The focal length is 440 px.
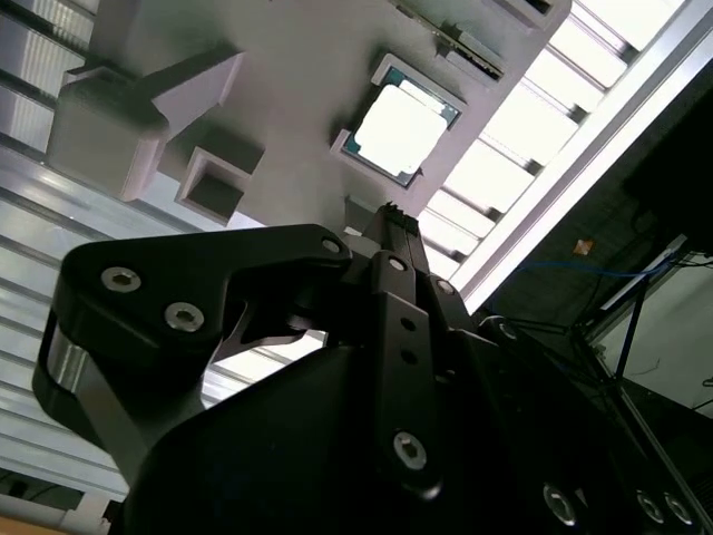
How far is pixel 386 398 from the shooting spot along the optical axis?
0.242 feet

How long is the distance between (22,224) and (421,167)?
0.278 m

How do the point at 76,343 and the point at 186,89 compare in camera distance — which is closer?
the point at 76,343

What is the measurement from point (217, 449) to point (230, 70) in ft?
0.753

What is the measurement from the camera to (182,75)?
173 millimetres

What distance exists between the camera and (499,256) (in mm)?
319

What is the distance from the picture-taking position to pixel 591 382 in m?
1.236

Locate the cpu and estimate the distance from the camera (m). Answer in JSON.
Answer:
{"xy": [396, 133], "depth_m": 0.252}

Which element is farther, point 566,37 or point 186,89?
point 566,37

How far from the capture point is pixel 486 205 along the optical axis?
300mm

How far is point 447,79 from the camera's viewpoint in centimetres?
24.8

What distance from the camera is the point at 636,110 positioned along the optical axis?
0.866ft

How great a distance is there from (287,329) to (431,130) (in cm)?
17.4

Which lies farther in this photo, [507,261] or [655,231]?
[655,231]

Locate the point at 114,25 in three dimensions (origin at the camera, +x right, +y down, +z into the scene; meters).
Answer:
(-0.129, -0.130, 0.234)

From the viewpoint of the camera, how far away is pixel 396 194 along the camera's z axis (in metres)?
0.288

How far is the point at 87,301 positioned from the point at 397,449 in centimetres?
5.4

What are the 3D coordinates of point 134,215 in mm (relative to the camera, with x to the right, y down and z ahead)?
(-152, -35, 302)
